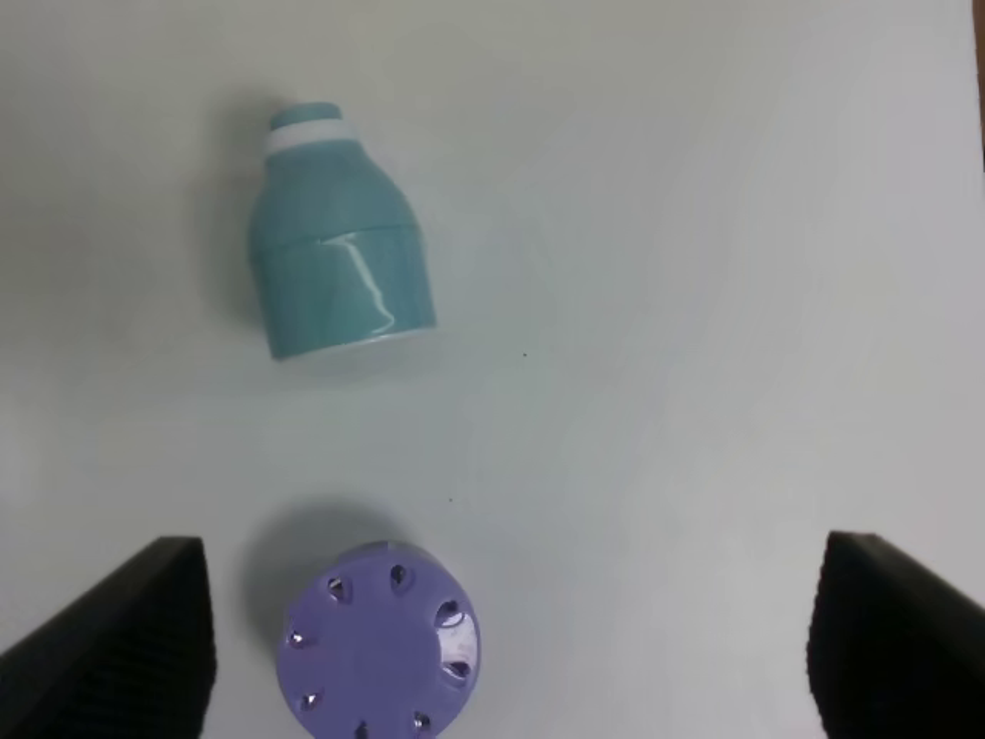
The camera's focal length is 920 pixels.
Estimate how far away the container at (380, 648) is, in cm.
34.3
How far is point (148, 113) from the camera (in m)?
0.390
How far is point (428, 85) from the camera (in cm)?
40.0
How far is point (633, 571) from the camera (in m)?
0.409
